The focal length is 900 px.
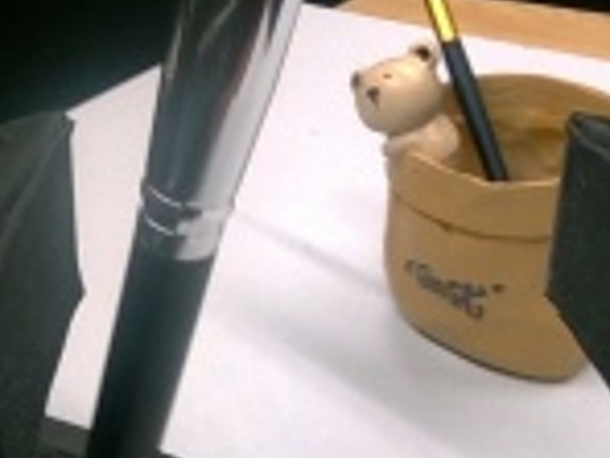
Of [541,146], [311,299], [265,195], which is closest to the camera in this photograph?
[541,146]

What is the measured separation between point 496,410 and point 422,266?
0.164 ft

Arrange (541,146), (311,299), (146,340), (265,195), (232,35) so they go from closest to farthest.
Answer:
(232,35) < (146,340) < (541,146) < (311,299) < (265,195)

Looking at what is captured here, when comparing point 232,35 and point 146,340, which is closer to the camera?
point 232,35

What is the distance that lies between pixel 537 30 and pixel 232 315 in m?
0.32

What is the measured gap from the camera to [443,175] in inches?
10.76

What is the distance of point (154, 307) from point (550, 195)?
172 millimetres

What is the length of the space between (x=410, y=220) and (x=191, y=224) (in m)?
0.18

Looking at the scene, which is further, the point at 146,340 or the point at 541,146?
the point at 541,146

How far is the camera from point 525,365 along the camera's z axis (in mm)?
295

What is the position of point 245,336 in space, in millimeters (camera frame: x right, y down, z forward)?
(-23, 40, 343)

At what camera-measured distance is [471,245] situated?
0.28m

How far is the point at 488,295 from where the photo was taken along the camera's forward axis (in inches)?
11.22

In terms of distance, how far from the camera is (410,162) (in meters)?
0.28

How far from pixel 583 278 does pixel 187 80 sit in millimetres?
51

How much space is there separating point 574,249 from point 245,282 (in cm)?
27.8

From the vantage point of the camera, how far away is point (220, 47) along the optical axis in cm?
10.5

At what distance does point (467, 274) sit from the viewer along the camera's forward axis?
0.29m

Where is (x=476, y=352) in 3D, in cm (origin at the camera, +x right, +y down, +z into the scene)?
(5.5, 4.0, 30.4)

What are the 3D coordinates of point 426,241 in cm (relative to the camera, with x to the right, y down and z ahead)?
(3.8, 0.3, 29.2)

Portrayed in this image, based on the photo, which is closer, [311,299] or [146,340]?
[146,340]

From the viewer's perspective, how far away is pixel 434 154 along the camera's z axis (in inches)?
11.10

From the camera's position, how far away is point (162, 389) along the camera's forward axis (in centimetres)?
13.8
